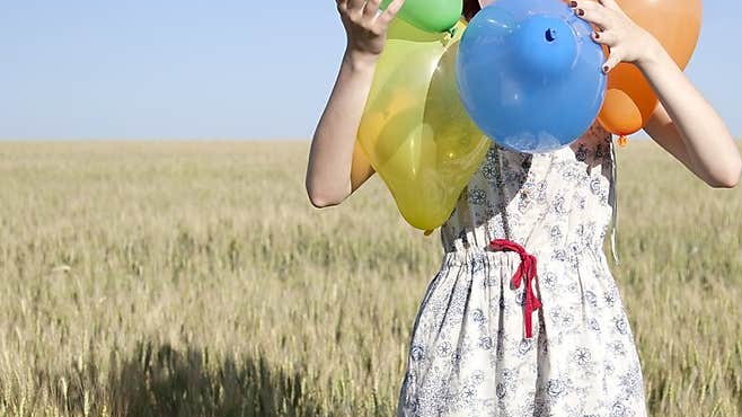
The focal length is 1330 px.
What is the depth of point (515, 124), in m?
1.595
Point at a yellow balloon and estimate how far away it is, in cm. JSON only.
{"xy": [420, 124], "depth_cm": 172.2}
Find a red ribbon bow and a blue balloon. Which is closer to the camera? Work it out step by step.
Red ribbon bow: at (523, 274), depth ≈ 174.0 cm
Blue balloon: at (529, 72), depth ≈ 155.7 cm
Comparison: 155.7 < 174.0
Closer: blue balloon
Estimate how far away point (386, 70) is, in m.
1.739
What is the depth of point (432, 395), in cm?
172.2
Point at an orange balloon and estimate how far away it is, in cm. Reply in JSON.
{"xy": [652, 8], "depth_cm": 176.7}
